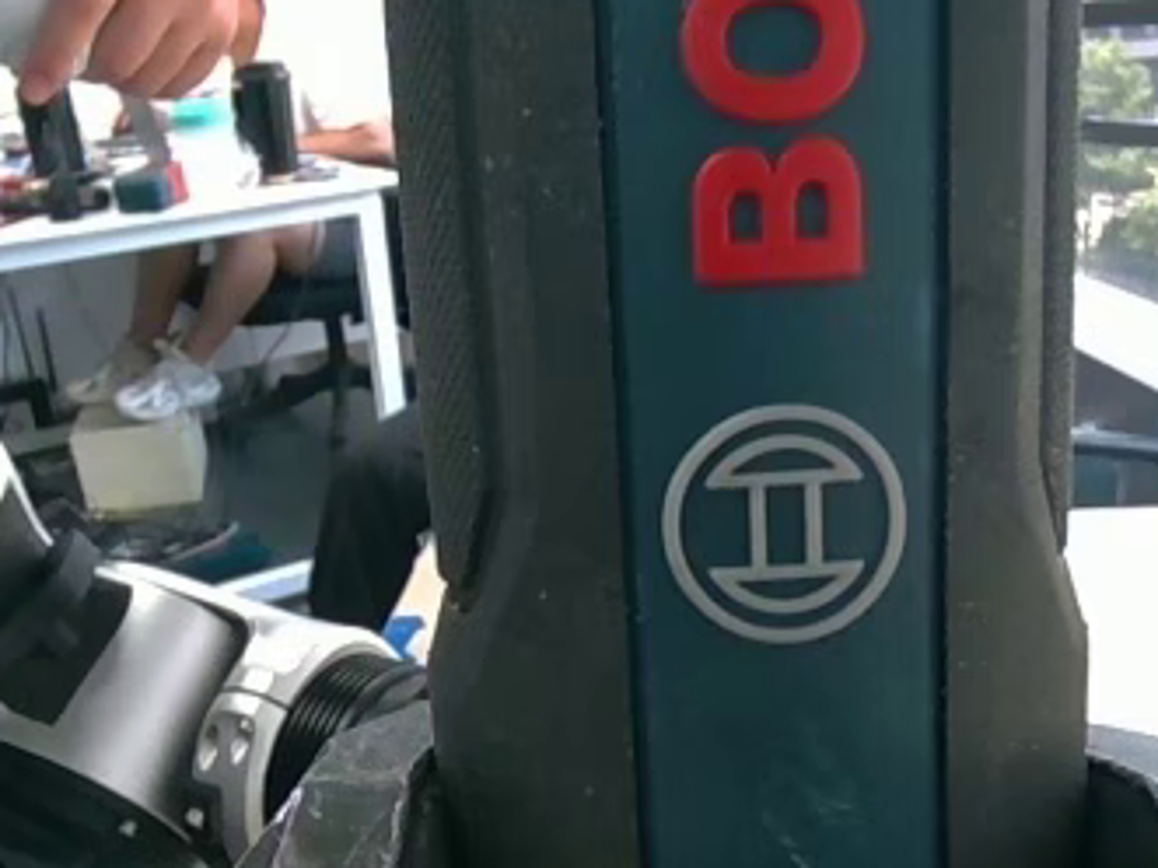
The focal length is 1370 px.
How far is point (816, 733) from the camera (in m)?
0.070
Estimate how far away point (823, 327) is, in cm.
6.5
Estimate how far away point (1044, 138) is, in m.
0.066
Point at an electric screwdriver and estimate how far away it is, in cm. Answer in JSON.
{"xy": [739, 463], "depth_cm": 6.6}
